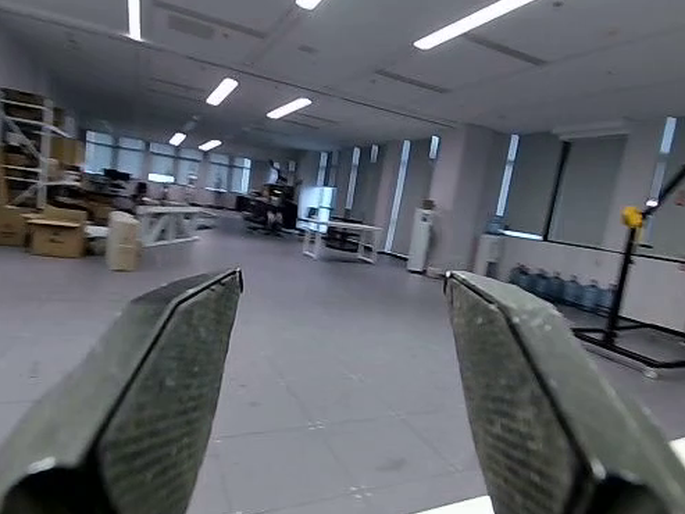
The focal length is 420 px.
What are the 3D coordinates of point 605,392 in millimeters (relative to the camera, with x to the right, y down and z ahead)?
(36, 18, 56)

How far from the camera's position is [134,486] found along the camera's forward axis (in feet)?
0.18

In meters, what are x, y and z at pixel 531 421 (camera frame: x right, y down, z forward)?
(0.027, 0.023, 0.059)

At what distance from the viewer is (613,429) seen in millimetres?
52

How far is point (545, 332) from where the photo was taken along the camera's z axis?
6.5cm

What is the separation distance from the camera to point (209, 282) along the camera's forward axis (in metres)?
0.09

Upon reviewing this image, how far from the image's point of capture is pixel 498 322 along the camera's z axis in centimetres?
7.0

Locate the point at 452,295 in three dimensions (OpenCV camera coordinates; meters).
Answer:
(0.024, 0.008, 0.092)

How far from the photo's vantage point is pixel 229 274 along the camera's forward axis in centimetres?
9.7

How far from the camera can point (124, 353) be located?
62 millimetres

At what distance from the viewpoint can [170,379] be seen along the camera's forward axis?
0.218ft

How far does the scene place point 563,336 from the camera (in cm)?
6.4
